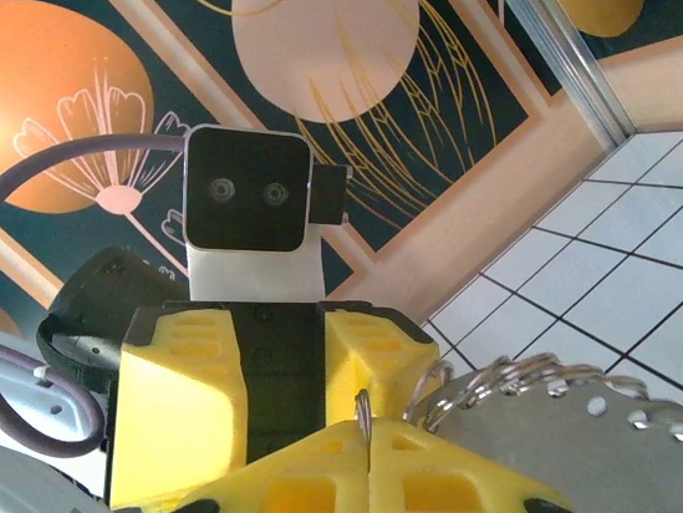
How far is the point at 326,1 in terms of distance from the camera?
0.66m

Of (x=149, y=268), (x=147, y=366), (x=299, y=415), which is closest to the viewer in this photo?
(x=147, y=366)

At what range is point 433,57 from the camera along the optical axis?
69.4cm

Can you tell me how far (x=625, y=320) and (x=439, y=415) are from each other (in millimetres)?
402

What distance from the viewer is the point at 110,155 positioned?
66.2cm

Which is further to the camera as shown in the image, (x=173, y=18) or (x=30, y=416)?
(x=173, y=18)

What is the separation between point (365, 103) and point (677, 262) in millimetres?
435

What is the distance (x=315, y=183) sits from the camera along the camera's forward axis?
18.1 cm

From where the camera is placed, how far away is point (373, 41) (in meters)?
0.68

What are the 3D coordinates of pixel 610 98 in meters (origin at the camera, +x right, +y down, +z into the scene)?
(0.396, -0.232, 0.708)

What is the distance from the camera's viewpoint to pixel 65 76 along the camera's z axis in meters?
0.64

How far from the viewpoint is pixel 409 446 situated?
79mm

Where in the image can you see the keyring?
(363, 415)

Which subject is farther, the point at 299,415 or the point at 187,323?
the point at 299,415

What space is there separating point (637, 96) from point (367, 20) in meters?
0.39

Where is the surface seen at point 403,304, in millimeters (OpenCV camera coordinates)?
(96, 74, 754)

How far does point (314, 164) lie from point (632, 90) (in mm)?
670

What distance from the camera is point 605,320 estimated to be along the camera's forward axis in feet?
1.48
